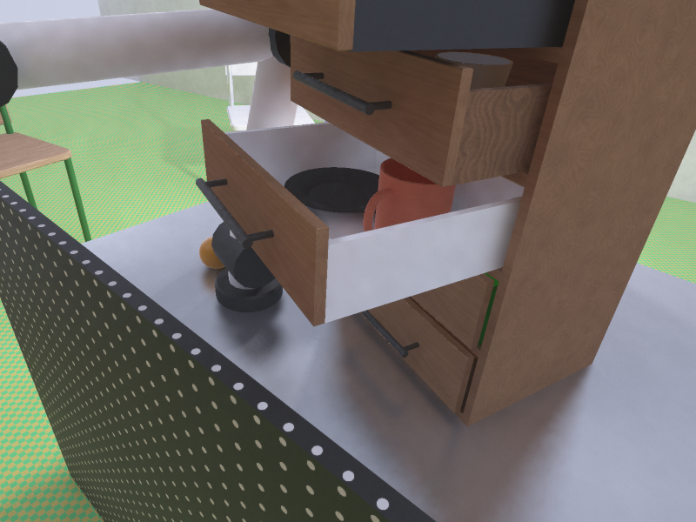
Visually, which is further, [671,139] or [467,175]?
[671,139]

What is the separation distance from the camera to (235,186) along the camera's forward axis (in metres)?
0.565

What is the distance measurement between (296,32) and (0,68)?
1.263 feet

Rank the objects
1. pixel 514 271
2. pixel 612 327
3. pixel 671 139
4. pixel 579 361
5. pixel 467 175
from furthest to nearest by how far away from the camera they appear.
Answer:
1. pixel 612 327
2. pixel 579 361
3. pixel 671 139
4. pixel 514 271
5. pixel 467 175

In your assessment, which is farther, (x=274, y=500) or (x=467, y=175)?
(x=467, y=175)

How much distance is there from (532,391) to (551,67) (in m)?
0.465

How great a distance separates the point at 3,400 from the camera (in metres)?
1.451

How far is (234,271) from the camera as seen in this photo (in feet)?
2.637

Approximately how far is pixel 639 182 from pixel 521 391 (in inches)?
12.97

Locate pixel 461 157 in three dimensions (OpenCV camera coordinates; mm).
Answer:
(104, -95, 440)

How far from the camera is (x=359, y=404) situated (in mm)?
697

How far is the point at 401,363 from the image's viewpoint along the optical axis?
775 mm

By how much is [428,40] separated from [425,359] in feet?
1.536

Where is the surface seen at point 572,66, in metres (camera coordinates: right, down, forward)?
(0.200, -0.173, 0.426)

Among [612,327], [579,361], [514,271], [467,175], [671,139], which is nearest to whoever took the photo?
[467,175]

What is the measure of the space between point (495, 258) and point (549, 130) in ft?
0.502

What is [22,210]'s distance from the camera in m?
0.625

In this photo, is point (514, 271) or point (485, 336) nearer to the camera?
point (514, 271)

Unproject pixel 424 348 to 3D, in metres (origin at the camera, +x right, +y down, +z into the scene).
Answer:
(0.112, 0.129, 0.704)

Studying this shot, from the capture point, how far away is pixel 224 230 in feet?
2.779

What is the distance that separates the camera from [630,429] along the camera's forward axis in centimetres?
68.7

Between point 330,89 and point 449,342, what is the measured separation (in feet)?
1.179

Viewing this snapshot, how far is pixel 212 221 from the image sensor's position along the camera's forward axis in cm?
115.1
